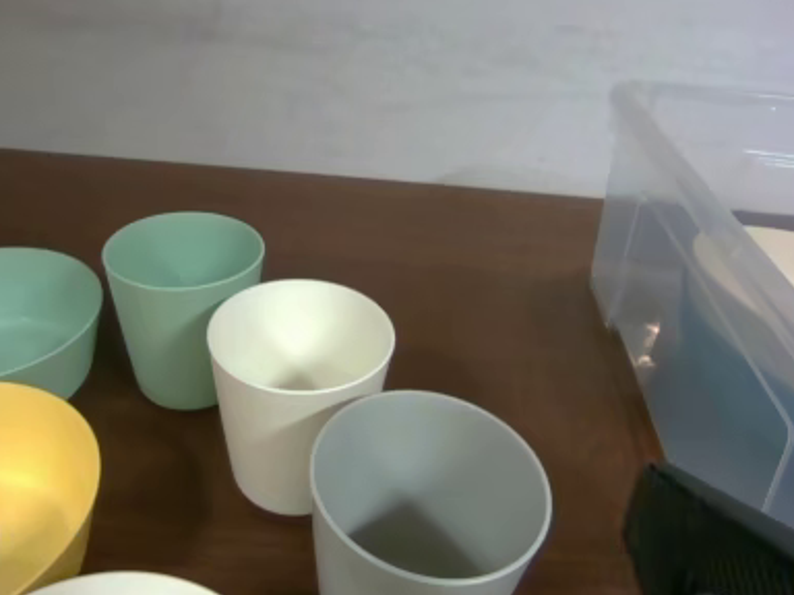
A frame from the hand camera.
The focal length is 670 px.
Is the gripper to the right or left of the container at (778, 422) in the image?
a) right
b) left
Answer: b
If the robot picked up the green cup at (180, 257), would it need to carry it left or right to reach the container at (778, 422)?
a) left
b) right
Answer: b
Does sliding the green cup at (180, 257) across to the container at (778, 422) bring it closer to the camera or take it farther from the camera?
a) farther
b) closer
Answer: b
